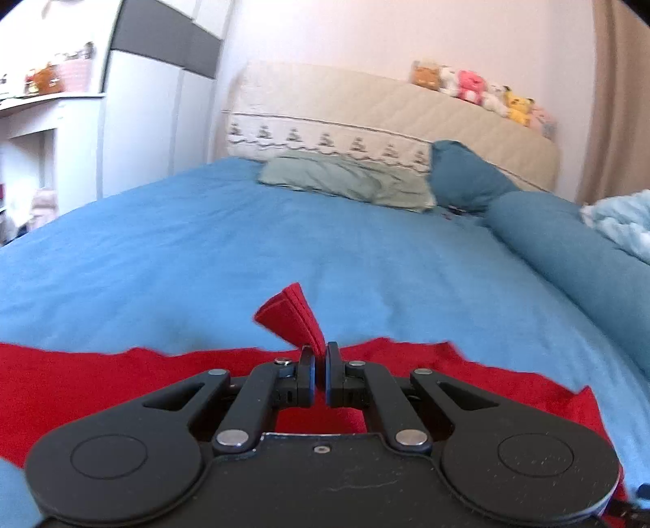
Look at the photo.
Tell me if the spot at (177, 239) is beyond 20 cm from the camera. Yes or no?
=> Yes
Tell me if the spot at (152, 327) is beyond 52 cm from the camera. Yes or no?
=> No
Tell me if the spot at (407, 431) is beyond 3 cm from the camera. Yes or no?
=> Yes
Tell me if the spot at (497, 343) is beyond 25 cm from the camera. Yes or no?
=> Yes
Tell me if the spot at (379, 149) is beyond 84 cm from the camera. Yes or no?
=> Yes
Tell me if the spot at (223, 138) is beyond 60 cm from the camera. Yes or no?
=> Yes
